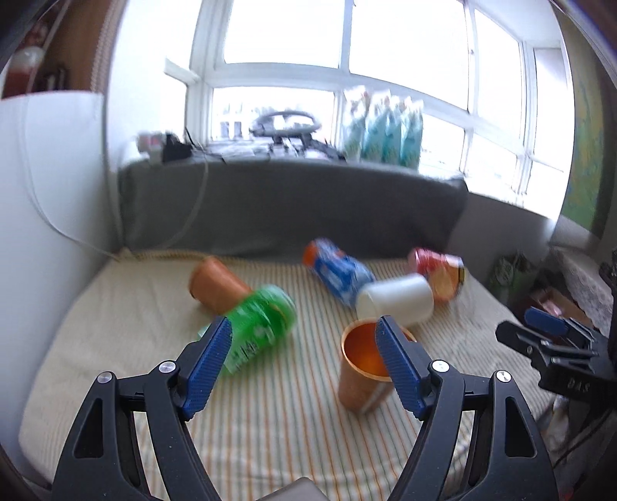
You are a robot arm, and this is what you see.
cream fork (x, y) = cream fork not found
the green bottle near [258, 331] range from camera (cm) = 25.0
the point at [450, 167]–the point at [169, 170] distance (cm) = 154.7
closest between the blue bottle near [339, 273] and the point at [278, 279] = blue bottle near [339, 273]
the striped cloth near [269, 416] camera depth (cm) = 20.2
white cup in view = yes
